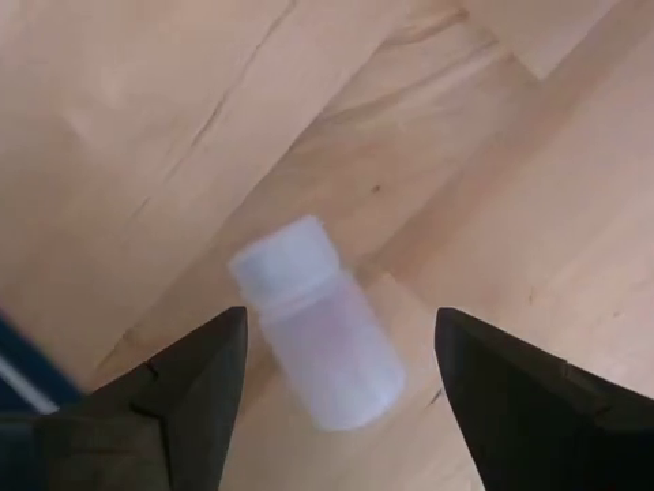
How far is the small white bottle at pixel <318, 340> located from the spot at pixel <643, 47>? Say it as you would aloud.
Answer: Twelve centimetres.
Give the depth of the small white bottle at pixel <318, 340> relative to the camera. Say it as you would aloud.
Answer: Fourteen centimetres.
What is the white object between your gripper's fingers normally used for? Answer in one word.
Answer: Storage
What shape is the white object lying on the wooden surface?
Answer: It is roughly cylindrical, with a slightly narrower section near one end.
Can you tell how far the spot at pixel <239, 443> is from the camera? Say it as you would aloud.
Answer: Fifteen centimetres.
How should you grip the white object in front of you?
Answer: Close your fingers gently around the sides of its body so you don't squash it or make it roll away.
